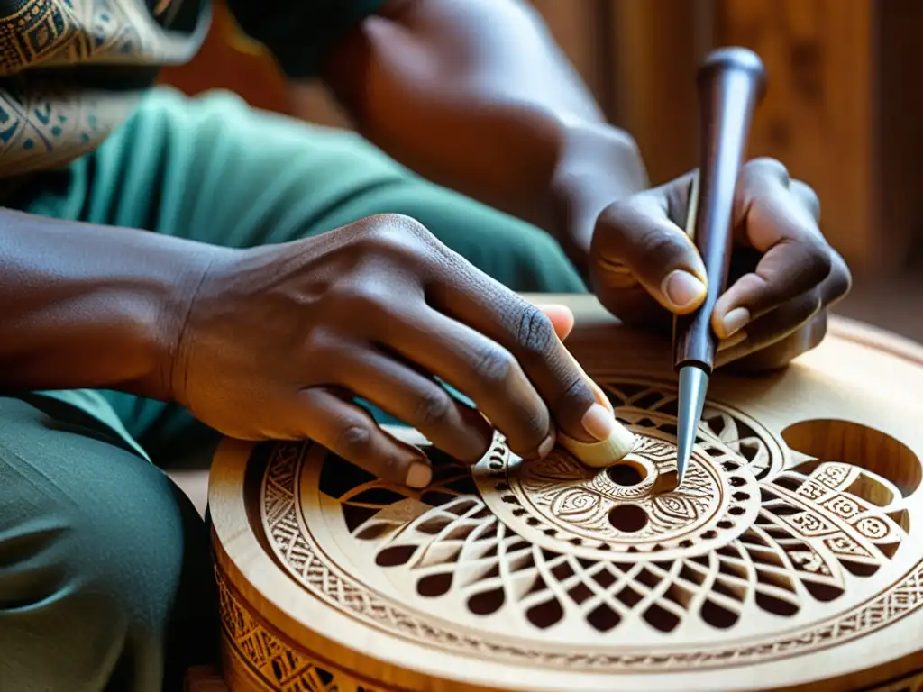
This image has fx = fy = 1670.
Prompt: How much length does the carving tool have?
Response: roughly 19.5 cm

